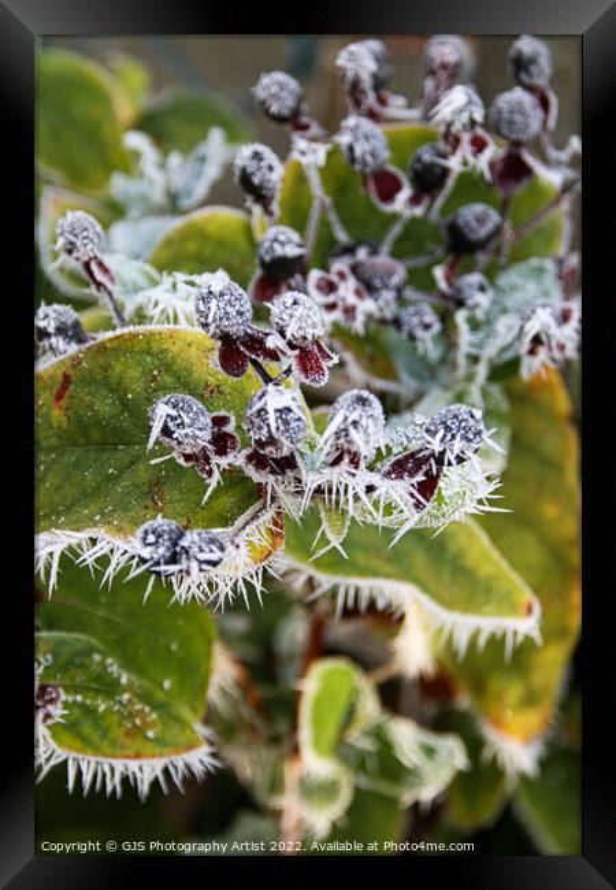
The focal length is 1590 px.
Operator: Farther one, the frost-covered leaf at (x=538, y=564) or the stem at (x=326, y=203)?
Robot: The frost-covered leaf is deeper.
